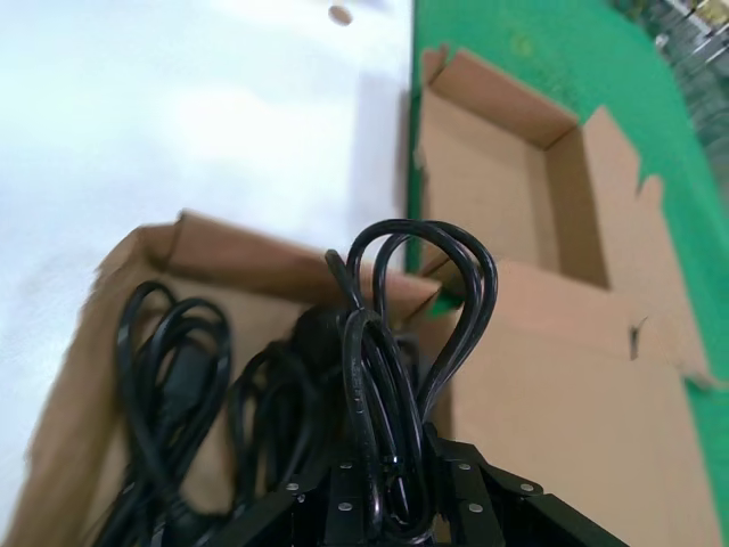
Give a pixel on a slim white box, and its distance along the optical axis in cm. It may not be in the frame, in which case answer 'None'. None
